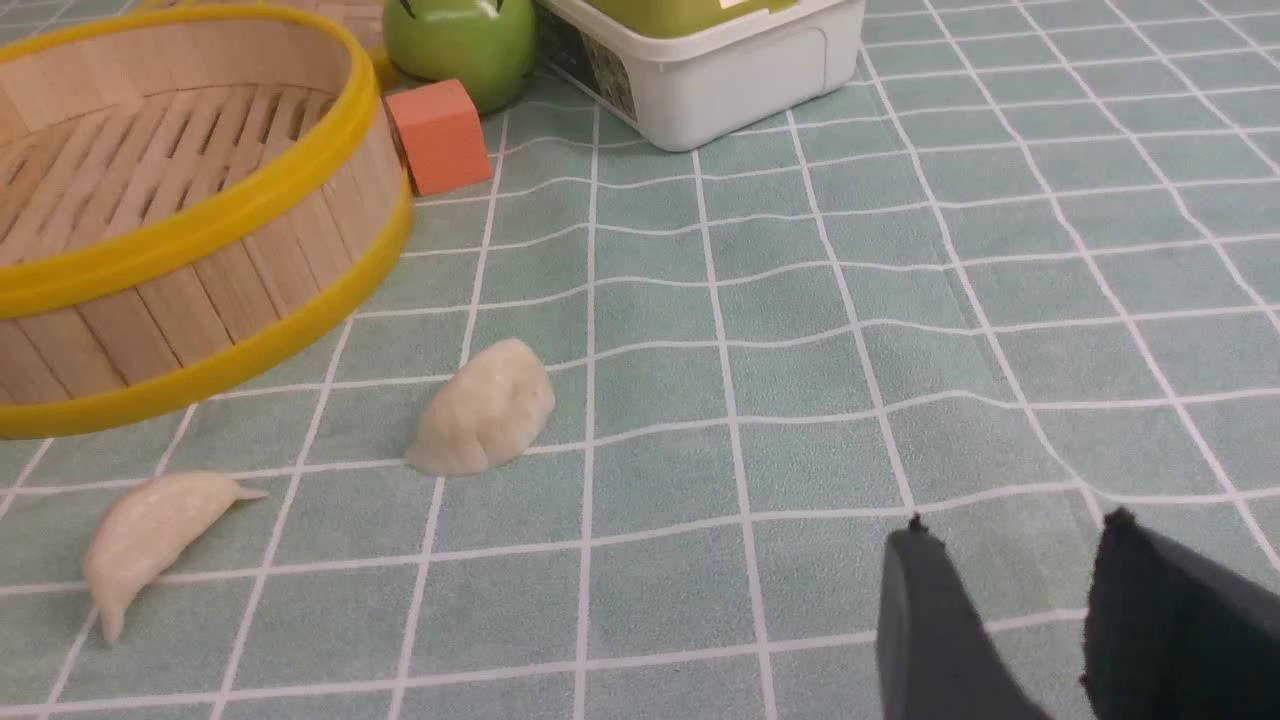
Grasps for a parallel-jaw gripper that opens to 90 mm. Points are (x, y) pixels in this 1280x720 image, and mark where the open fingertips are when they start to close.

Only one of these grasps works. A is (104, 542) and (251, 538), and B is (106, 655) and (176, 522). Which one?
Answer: A

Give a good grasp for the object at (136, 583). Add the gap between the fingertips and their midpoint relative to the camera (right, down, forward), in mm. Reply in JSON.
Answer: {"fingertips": [[38, 634], [285, 464]], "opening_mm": 81, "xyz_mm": [-149, 51, 278]}

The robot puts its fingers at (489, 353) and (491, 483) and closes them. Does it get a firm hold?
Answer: Yes

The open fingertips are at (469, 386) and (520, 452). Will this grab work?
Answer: Yes

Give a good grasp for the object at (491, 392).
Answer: [[440, 378], [568, 457]]

